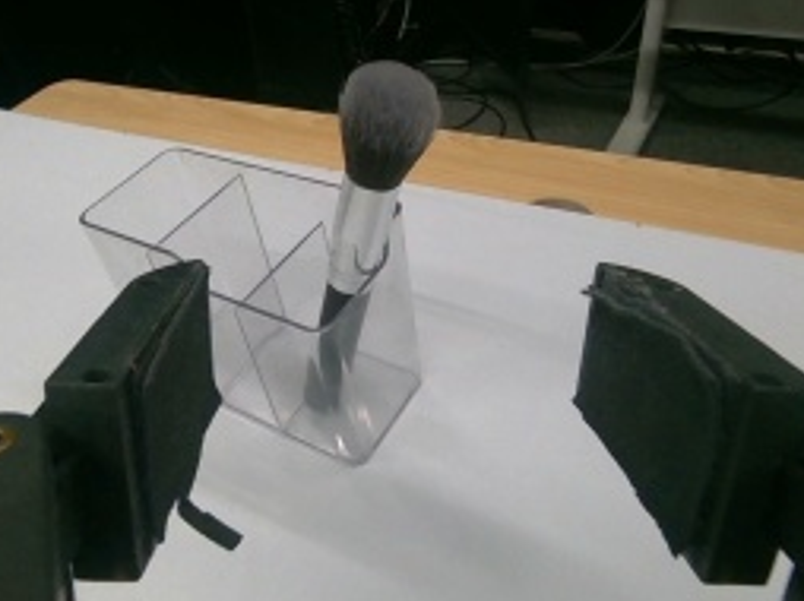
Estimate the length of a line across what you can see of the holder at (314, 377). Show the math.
Actual size ≈ 15.4 cm
Edge pixels: (88, 211), (415, 356)
Size in the image = √((415 - 88)² + (356 - 211)²) = 358 px
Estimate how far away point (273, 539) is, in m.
0.279
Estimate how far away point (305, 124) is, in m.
0.565
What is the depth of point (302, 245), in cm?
28.3
